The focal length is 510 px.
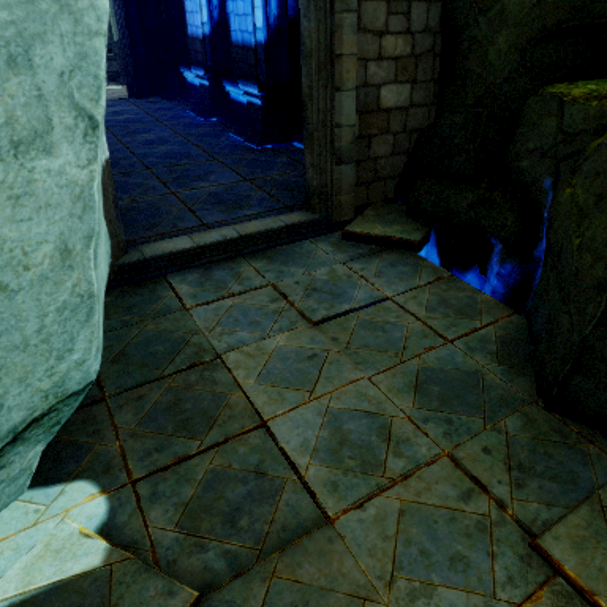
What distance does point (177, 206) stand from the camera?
286 inches

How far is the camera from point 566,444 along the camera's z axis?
3.54 m

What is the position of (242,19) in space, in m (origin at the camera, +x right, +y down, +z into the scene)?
(-1.34, -6.33, 10.70)

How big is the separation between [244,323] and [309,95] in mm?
2978

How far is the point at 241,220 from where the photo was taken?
675cm

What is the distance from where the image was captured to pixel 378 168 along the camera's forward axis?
683cm

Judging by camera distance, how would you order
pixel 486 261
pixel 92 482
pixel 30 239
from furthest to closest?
pixel 486 261 > pixel 92 482 > pixel 30 239

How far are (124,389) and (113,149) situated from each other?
7.21 metres

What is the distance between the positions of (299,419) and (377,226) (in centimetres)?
321

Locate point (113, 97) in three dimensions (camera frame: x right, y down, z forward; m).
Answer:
(-5.72, -6.31, 15.20)

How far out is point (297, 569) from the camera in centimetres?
296

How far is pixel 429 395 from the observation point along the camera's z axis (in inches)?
160

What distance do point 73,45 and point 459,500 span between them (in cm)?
330

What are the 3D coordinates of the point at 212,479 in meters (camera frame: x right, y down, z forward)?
(-0.57, 1.12, 3.53)

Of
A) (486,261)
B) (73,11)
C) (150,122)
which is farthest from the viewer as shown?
(150,122)

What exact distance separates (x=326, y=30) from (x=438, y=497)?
16.2 ft

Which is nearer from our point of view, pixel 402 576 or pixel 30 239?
pixel 30 239

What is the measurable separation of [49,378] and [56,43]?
5.43 feet

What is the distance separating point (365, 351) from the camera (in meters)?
4.59

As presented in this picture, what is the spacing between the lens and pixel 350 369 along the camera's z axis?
434cm

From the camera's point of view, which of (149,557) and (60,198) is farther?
(149,557)

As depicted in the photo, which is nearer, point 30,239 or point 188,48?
point 30,239

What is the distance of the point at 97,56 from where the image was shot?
2385 mm
